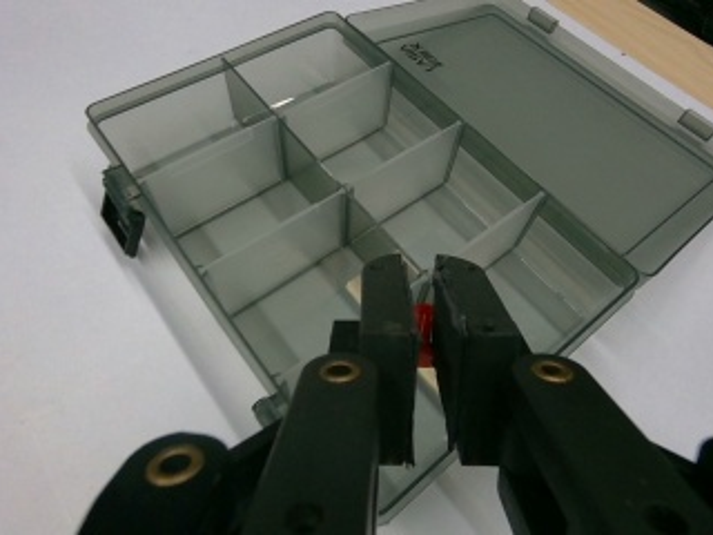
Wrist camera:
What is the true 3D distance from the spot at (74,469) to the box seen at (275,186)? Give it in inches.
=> 5.6 inches
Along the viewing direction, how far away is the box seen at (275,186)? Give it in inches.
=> 9.3 inches
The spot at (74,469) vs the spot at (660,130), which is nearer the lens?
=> the spot at (74,469)
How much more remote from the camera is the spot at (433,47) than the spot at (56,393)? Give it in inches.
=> 4.0 inches
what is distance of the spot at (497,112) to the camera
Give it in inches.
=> 10.5 inches
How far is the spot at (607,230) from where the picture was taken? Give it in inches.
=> 9.0 inches
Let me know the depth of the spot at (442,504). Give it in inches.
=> 6.7 inches
